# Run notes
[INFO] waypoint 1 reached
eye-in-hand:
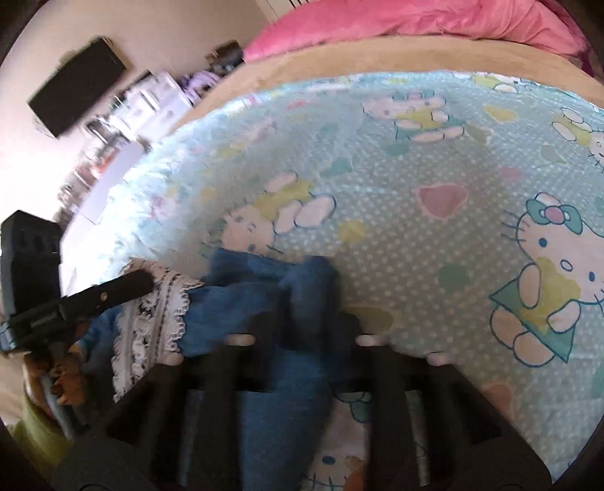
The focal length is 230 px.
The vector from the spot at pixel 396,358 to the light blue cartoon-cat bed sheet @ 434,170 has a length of five inches.
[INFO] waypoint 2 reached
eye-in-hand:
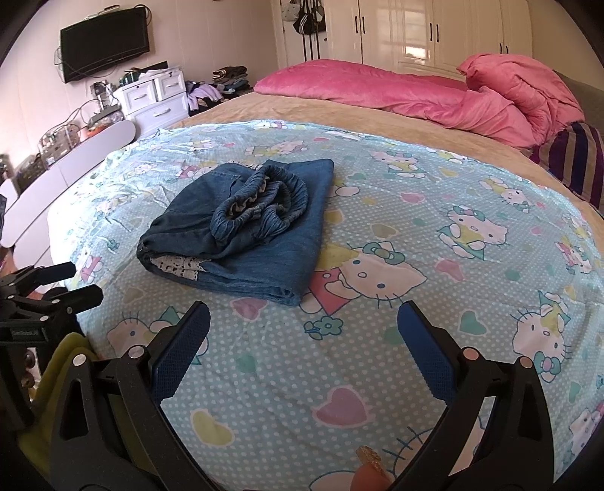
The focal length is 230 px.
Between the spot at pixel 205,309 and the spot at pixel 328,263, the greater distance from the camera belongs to the spot at pixel 328,263.
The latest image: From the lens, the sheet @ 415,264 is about eight inches away.
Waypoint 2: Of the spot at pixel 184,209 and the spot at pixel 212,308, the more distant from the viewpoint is the spot at pixel 184,209.
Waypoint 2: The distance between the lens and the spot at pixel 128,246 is eleven inches.
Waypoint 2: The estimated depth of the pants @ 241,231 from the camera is eight inches.
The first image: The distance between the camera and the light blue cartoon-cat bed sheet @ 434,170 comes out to six inches.
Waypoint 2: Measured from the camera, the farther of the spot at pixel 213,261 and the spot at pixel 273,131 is the spot at pixel 273,131.
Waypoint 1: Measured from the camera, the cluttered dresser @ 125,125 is forty-two inches away.
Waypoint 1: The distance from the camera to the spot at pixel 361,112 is nine inches.
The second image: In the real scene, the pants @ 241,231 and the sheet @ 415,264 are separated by seven inches, point to point.
